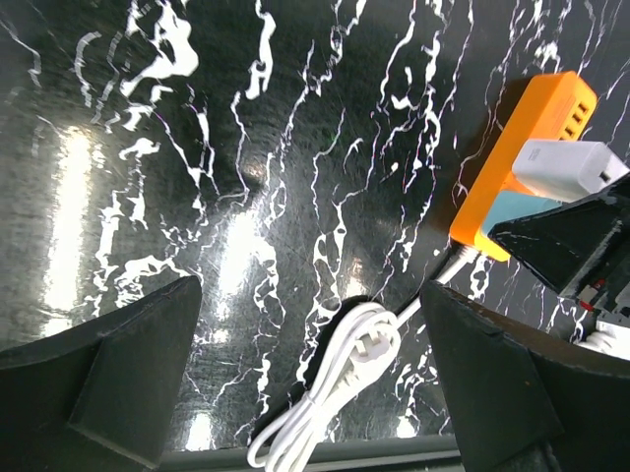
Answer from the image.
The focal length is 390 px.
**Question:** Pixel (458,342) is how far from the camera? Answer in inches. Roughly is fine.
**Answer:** It's about 5 inches away.

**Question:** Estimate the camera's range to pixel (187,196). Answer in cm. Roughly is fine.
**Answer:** Estimated at 25 centimetres.

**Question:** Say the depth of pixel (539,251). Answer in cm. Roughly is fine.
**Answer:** 24 centimetres, roughly.

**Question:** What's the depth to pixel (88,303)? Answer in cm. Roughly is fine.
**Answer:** Roughly 25 centimetres from the viewpoint.

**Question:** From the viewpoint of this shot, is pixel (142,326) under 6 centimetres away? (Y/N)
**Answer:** N

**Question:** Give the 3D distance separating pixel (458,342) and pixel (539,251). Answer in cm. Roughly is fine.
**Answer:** That's roughly 17 centimetres.

